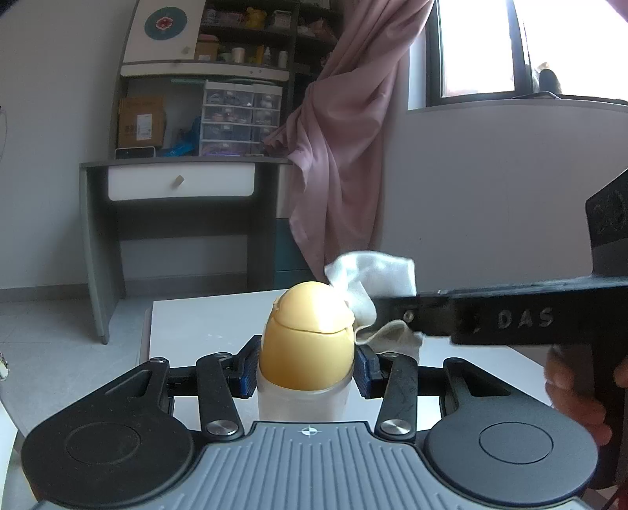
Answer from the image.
Q1. What distance separates point [256, 252] from the camera? Use a full sentence.
A1. Point [256, 252] sits 152.1 cm from the camera.

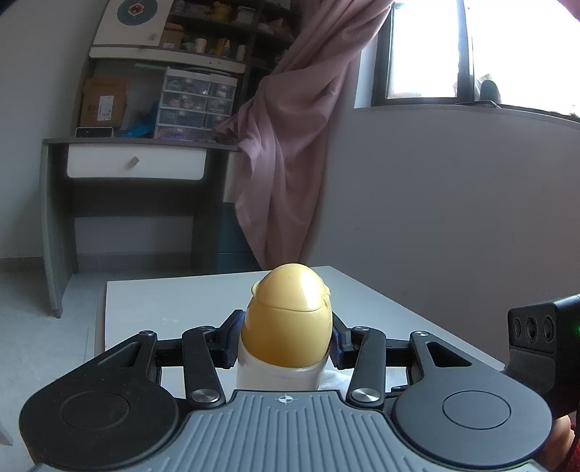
Q2. What distance separates point [179, 92] from the camera? Use a full sentence.
A2. Point [179, 92] sits 110.1 cm from the camera.

